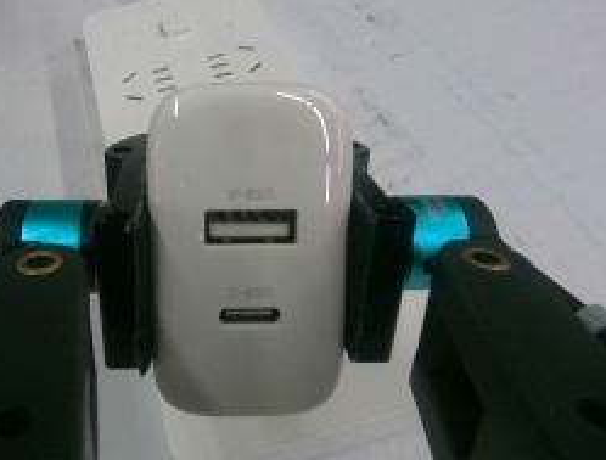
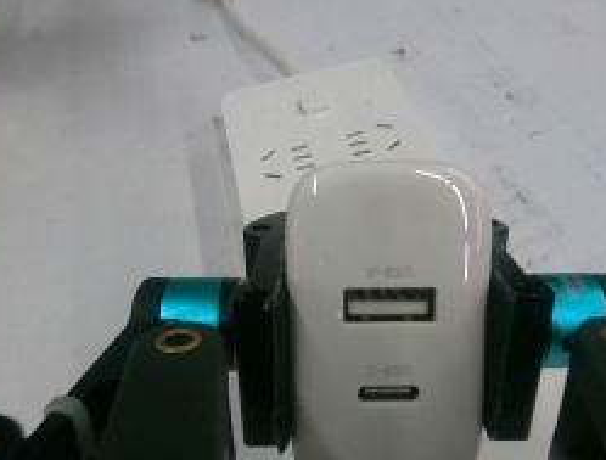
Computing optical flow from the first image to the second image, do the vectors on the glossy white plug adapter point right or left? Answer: Right.
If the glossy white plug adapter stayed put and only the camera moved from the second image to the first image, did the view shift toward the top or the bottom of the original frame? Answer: The bottom.
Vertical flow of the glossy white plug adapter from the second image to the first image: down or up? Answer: Up.
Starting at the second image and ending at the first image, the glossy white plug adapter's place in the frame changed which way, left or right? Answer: Left.
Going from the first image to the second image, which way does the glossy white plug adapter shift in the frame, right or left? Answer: Right.
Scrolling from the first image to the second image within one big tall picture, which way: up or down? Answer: Up.
